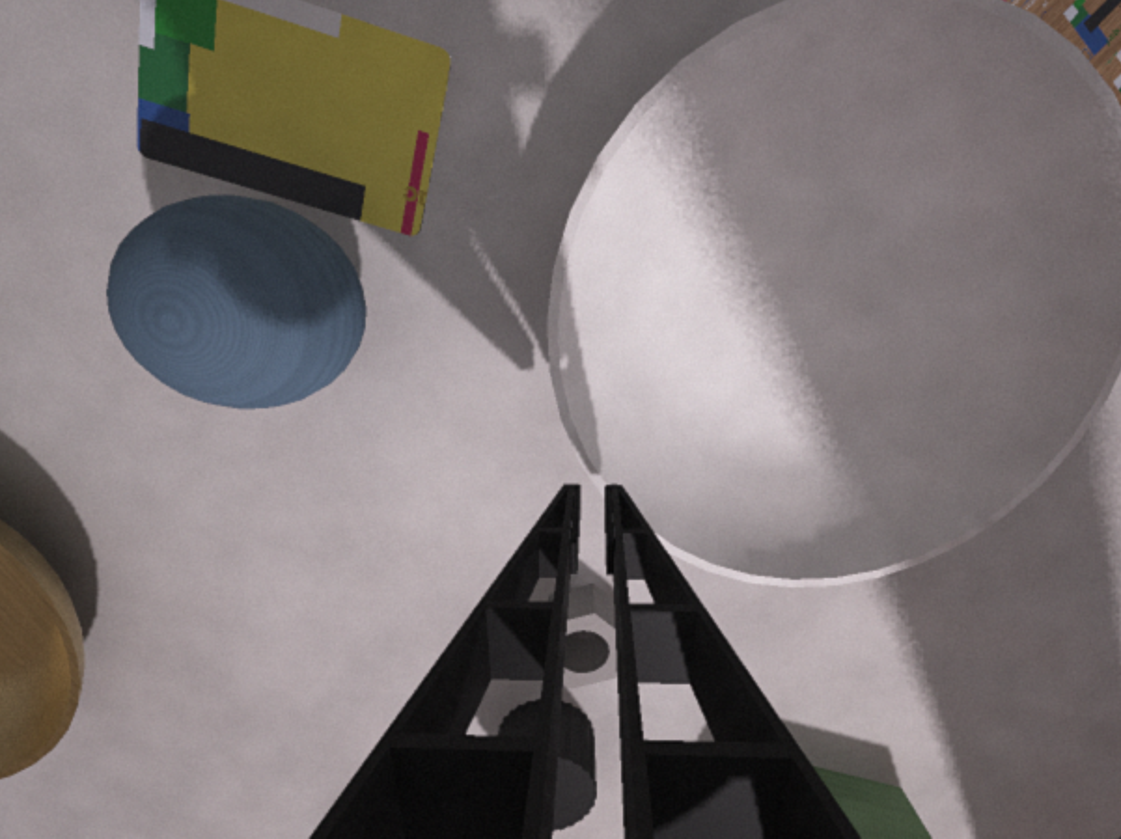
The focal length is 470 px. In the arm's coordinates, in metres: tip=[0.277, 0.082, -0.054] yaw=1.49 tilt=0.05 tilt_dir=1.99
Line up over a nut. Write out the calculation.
Nut: pixel (590, 651)
Going straight down, the gripper lands at: (588, 441)
Gap right in the picture ~ 0.001 m
Gap up in the picture ~ -0.089 m
Picture right, in the arm's axes = (cos(yaw), sin(yaw)) = (cos(1.49), sin(1.49)) = (0.081, 0.997)
Picture up, in the arm's axes = (-sin(yaw), cos(yaw)) = (-0.997, 0.081)
Move = gap right * picture right + gap up * picture up = 0.001 * (0.081, 0.997) + (-0.089) * (-0.997, 0.081) = (0.089, -0.006) m
New position = tip + move = (0.277, 0.082) + (0.089, -0.006) = (0.366, 0.076) m
Length of the move = sqrt(0.089**2 + (-0.006)**2) = 0.089 m
Lined up before moving (within 0.02 m)? 0.089 >= 0.02, so no
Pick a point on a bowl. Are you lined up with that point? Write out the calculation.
Bowl: pixel (851, 282)
Going straight down, the gripper lands at: (588, 441)
Gap right in the picture ~ 0.086 m
Gap up in the picture ~ 0.059 m
Picture right, in the arm's axes = (cos(yaw), sin(yaw)) = (cos(1.49), sin(1.49)) = (0.081, 0.997)
Picture up, in the arm's axes = (-sin(yaw), cos(yaw)) = (-0.997, 0.081)
Move = gap right * picture right + gap up * picture up = 0.086 * (0.081, 0.997) + 0.059 * (-0.997, 0.081) = (-0.052, 0.091) m
New position = tip + move = (0.277, 0.082) + (-0.052, 0.091) = (0.225, 0.173) m
Length of the move = sqrt((-0.052)**2 + 0.091**2) = 0.105 m
Lined up (within 0.02 m)? 0.105 >= 0.02, so no
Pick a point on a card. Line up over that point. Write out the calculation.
Card: pixel (286, 96)
Going straight down, the gripper lands at: (588, 441)
Gap right in the picture ~ -0.091 m
Gap up in the picture ~ 0.111 m
Picture right, in the arm's axes = (cos(yaw), sin(yaw)) = (cos(1.49), sin(1.49)) = (0.081, 0.997)
Picture up, in the arm's axes = (-sin(yaw), cos(yaw)) = (-0.997, 0.081)
Move = gap right * picture right + gap up * picture up = -0.091 * (0.081, 0.997) + 0.111 * (-0.997, 0.081) = (-0.118, -0.082) m
New position = tip + move = (0.277, 0.082) + (-0.118, -0.082) = (0.159, 0.000) m
Length of the move = sqrt((-0.118)**2 + (-0.082)**2) = 0.144 m
Lined up before moving (within 0.02 m)? 0.144 >= 0.02, so no
